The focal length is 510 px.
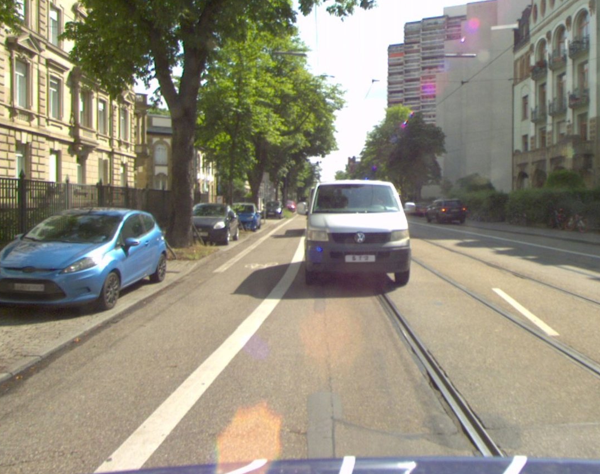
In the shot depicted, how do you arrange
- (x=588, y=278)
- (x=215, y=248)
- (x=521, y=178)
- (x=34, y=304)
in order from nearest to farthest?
(x=34, y=304) < (x=588, y=278) < (x=215, y=248) < (x=521, y=178)

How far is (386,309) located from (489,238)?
48.7 feet

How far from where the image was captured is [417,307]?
765 cm

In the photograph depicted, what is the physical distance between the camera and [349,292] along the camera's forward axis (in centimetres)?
892

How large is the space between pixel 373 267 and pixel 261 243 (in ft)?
38.0

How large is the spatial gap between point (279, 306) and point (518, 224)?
24449mm

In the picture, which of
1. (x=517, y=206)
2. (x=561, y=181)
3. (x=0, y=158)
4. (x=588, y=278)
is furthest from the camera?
(x=517, y=206)

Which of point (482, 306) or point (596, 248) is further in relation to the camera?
point (596, 248)

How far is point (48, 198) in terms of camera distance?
15957 mm

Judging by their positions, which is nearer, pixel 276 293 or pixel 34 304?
pixel 34 304

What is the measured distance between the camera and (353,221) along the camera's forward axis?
9.05 m

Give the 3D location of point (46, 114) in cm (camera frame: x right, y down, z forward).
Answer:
(-1272, -634, 2698)

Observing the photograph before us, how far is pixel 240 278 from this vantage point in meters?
11.5

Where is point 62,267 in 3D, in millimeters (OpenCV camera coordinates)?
(-3226, 401, 7449)

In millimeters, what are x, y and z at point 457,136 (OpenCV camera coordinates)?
(23540, -14850, 71893)

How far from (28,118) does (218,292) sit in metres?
20.2

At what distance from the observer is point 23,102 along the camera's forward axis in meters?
25.1

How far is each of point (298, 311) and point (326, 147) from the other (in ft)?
170

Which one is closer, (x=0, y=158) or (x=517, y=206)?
(x=0, y=158)

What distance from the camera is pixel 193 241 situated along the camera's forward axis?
14.7 m

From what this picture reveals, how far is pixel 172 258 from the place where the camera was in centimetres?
1299

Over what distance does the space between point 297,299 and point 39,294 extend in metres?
3.70

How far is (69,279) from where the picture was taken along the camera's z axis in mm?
7443
